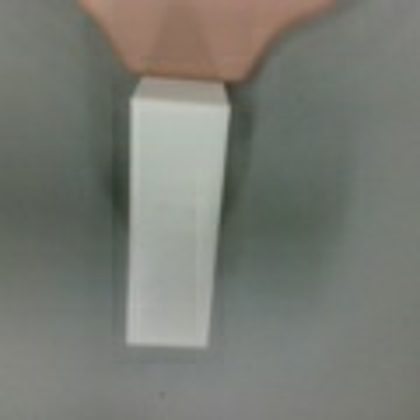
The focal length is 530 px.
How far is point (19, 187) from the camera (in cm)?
15.2
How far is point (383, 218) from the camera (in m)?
0.160
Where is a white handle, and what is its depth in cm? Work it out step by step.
Location: (173, 215)
Opposite edges: (132, 211), (219, 215)
Size in the image = √((219 - 132)² + (215 - 211)²) = 87 px
True size ≈ 1.8 cm
Depth = focal length × true size / size in the image = 530 × 1.8 / 87 = 11.0 cm
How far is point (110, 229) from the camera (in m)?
0.158
